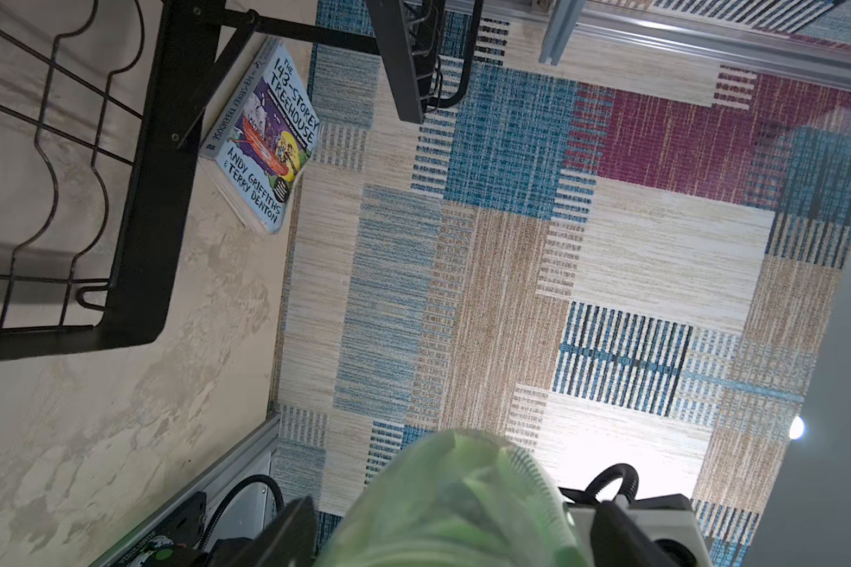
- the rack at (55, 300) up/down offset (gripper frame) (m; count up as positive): -0.024
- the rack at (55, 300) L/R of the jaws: left
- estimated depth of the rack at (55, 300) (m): 0.265
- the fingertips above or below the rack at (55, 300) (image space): below
